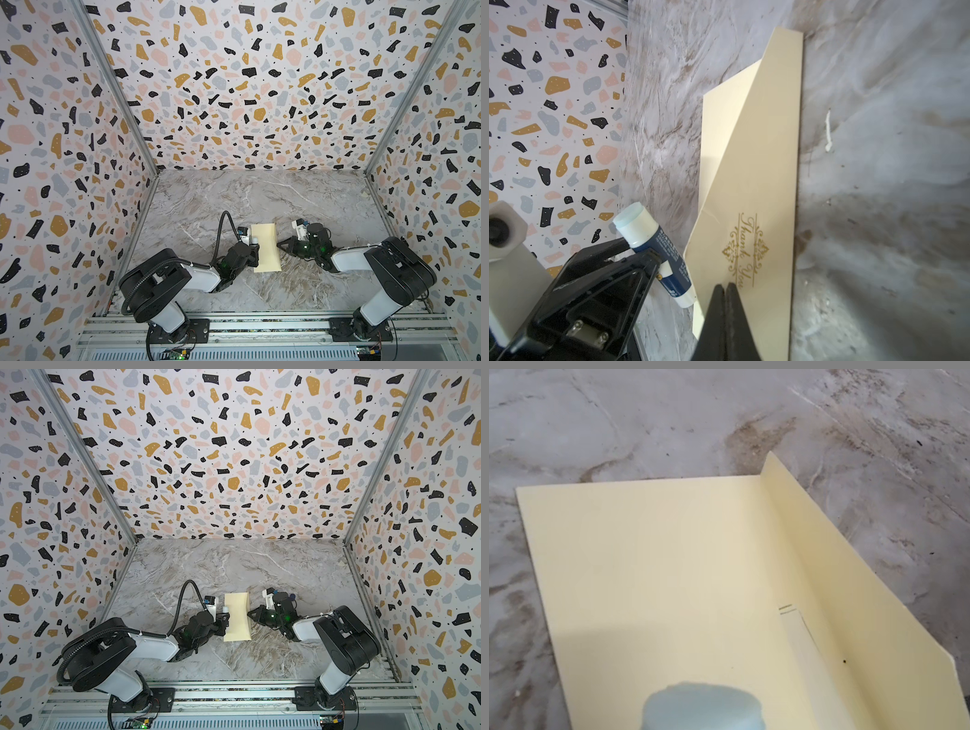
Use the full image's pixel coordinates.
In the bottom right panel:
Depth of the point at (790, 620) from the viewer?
18.7 cm.
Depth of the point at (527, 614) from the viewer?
14.7 cm.
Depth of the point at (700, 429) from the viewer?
23.0 cm.
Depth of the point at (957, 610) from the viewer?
23.5 cm.
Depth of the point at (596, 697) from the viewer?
14.0 cm.
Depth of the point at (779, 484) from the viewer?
21.9 cm.
